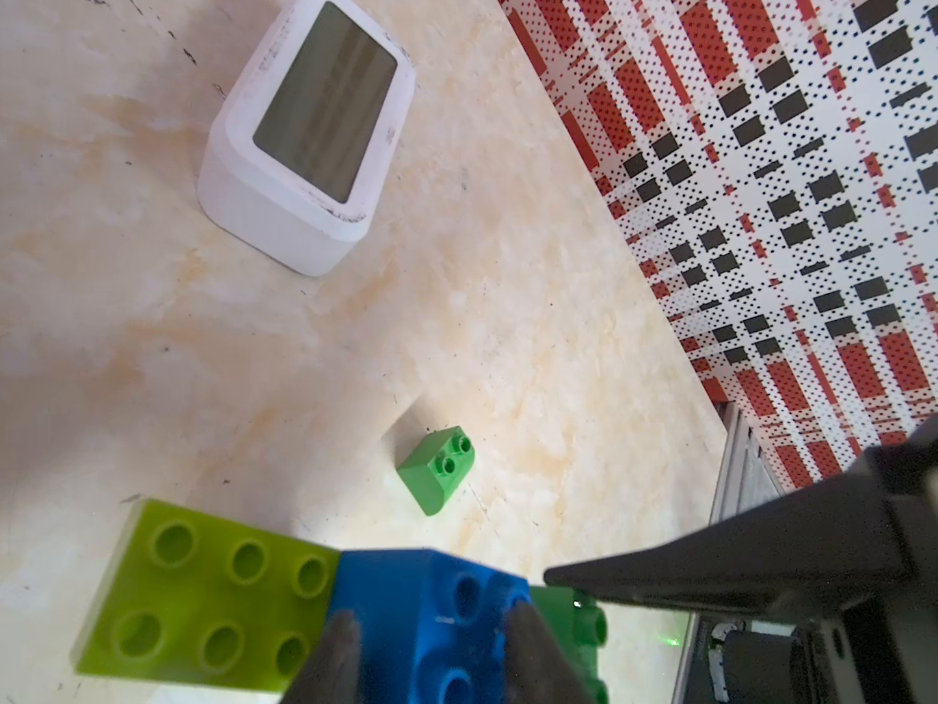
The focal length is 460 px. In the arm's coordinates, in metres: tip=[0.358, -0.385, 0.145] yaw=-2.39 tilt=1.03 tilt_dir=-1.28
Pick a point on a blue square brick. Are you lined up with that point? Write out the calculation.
Blue square brick: at (426, 649)
Going straight down, the gripper lands at: (428, 632)
Offset right in the image ≈ -0.004 m
Offset up in the image ≈ -0.003 m
Image right, in the arm's axes = (cos(yaw), sin(yaw)) = (cos(-2.39), sin(-2.39)) = (-0.731, -0.683)
Image up, in the arm's axes = (-sin(yaw), cos(yaw)) = (0.683, -0.731)
Move = offset right · image right + offset up · image up = -0.004 · (-0.731, -0.683) + (-0.003) · (0.683, -0.731) = (0.001, 0.005) m
Target = tip + move = (0.358, -0.385) + (0.001, 0.005) = (0.359, -0.380) m
Length of the move = √(0.001² + 0.005²) = 0.005 m
Lined up (within 0.02 m)? 0.005 < 0.02, so yes
